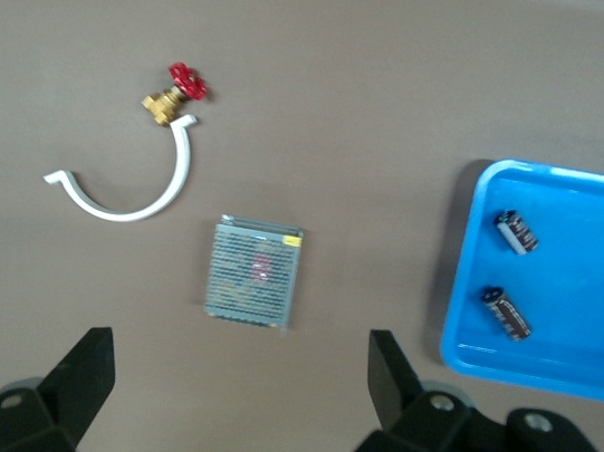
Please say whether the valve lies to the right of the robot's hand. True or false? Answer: false
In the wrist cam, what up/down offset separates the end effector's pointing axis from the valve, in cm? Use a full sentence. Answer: In the gripper frame, the vertical correction needed to align with the valve is 15.0 centimetres up.
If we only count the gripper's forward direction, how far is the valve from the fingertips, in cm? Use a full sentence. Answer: Measured along the approach axis, the fingertips are short of the valve by 34.3 centimetres.
